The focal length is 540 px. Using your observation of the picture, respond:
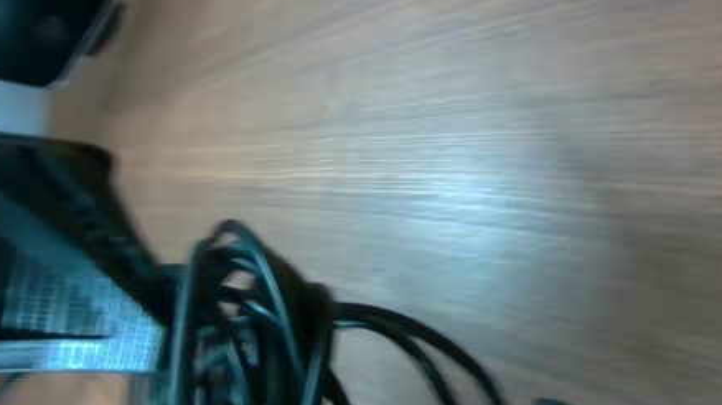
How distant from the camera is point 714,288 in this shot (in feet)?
0.633

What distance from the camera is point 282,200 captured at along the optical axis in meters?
0.426

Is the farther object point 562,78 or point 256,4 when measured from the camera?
point 256,4

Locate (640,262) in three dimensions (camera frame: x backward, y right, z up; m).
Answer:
(-0.216, 0.117, -0.025)

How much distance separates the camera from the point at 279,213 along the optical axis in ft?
1.390

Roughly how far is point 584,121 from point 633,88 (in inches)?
1.03

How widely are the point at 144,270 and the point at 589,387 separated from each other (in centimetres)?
17.7

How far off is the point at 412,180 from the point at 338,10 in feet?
0.660

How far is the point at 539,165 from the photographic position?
267mm

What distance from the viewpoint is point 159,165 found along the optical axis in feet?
2.099

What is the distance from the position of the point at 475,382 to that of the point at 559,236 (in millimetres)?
81

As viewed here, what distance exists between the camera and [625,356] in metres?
0.208

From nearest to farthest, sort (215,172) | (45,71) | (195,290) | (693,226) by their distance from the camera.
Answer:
(195,290), (45,71), (693,226), (215,172)

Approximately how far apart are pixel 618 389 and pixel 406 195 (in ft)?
0.542

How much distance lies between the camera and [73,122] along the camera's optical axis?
871 millimetres

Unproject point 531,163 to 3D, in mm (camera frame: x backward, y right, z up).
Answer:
(-270, 88, 20)

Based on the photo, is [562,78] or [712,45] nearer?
[712,45]

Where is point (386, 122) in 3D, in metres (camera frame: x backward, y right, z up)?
(-0.365, 0.018, 0.054)

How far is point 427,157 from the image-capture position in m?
0.326

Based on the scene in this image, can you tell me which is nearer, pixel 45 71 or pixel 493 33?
pixel 45 71

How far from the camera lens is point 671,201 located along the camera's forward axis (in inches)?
8.44

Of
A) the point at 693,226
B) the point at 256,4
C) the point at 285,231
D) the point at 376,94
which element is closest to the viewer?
the point at 693,226

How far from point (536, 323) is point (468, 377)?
0.044 metres
